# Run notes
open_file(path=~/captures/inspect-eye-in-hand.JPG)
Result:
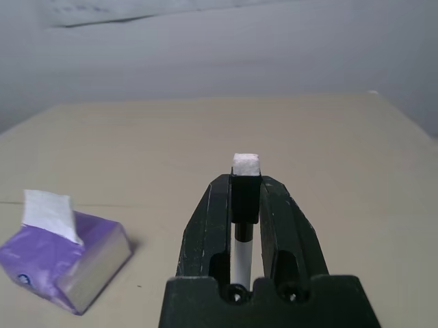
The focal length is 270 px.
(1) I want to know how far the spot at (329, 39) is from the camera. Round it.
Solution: I'd estimate 1.2 meters.
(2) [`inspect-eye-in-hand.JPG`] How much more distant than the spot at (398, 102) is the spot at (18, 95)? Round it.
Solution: 0.3 meters farther.
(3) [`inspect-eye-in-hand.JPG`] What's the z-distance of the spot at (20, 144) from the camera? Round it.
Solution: Estimated at 0.8 meters.
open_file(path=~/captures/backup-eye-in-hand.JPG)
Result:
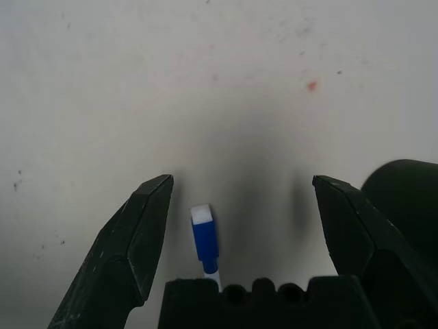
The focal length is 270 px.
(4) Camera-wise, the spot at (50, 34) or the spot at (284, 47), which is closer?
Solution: The spot at (50, 34) is nearer.
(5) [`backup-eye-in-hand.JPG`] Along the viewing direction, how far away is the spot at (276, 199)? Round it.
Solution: Close to 0.2 meters.
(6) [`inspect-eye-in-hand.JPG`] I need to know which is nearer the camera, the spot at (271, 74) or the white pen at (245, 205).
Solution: That would be the white pen at (245, 205).
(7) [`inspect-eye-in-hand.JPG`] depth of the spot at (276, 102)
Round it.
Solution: The camera is 0.9 meters from the spot at (276, 102).
